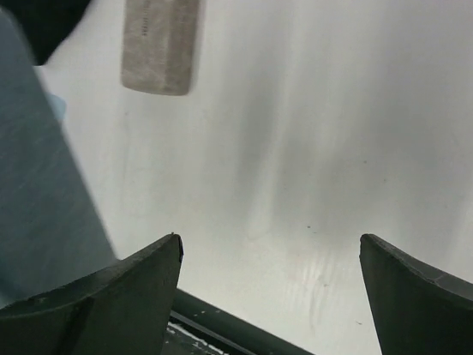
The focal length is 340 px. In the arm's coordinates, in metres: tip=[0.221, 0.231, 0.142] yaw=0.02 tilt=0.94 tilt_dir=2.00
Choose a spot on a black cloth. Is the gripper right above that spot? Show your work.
Black cloth: pixel (46, 17)
Where the gripper would land: (351, 215)
Error right in the image ≈ -0.363 m
Error up in the image ≈ 0.225 m
Image right, in the arm's axes = (cos(yaw), sin(yaw)) = (cos(0.02), sin(0.02)) = (1.000, 0.020)
Image up, in the arm's axes = (-sin(yaw), cos(yaw)) = (-0.020, 1.000)
Move = error right * image right + error up * image up = -0.363 * (1.000, 0.020) + 0.225 * (-0.020, 1.000) = (-0.367, 0.218) m
New position = tip + move = (0.221, 0.231) + (-0.367, 0.218) = (-0.146, 0.449) m
Length of the move = sqrt((-0.367)^2 + 0.218^2) = 0.427 m
Lined up (within 0.02 m)? 0.427 >= 0.02, so no
